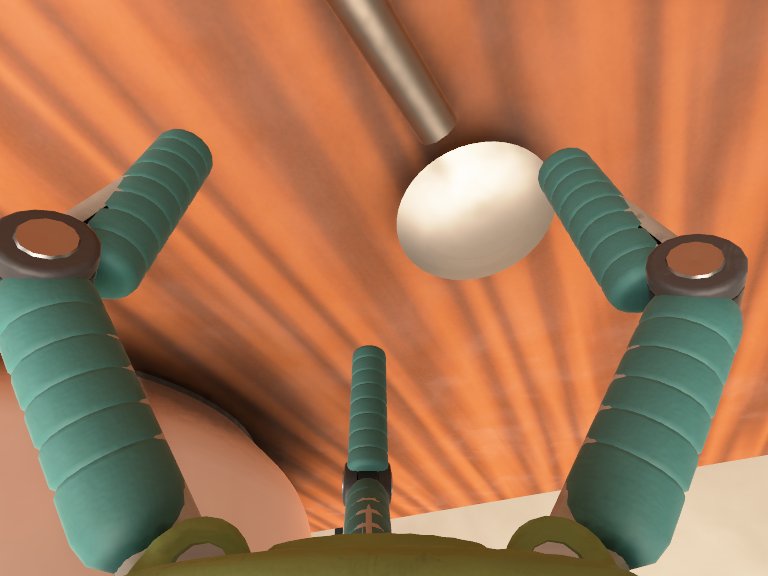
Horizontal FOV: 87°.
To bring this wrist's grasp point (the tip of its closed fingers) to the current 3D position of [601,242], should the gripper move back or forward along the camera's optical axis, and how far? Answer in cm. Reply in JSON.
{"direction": "back", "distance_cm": 4.7}

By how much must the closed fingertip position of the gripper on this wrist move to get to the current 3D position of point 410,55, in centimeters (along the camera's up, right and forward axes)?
(6.1, 1.2, 0.2)

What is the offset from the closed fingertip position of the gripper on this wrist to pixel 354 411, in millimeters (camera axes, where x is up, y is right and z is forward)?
(-59, -8, 17)

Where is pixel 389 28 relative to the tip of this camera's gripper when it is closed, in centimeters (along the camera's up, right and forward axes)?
(6.6, 0.5, -0.5)

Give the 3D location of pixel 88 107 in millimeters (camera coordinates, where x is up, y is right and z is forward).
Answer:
(68, -112, 153)

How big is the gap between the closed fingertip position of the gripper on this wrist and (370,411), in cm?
6.0

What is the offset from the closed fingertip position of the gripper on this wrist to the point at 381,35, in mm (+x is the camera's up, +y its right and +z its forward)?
(64, 2, -4)

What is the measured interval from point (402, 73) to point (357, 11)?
22 millimetres

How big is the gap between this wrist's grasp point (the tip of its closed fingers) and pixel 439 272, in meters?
0.068

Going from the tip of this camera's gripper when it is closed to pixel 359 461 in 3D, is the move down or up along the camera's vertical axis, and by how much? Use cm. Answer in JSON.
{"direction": "down", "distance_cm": 7.1}

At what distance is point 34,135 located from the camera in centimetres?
16.0

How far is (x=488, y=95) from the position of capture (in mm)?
153

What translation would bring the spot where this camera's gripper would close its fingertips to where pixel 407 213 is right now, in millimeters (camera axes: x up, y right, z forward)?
(17, 13, 38)

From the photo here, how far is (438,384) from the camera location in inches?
11.74

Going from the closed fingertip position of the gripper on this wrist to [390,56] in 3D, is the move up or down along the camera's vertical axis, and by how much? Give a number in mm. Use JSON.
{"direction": "up", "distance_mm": 60}

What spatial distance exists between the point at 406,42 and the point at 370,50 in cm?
1.2

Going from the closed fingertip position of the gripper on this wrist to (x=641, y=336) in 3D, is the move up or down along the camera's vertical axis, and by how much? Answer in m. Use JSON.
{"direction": "down", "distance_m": 0.022}

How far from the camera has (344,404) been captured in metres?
0.316

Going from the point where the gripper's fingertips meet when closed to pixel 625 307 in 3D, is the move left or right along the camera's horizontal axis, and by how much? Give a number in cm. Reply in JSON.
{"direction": "right", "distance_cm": 5.0}
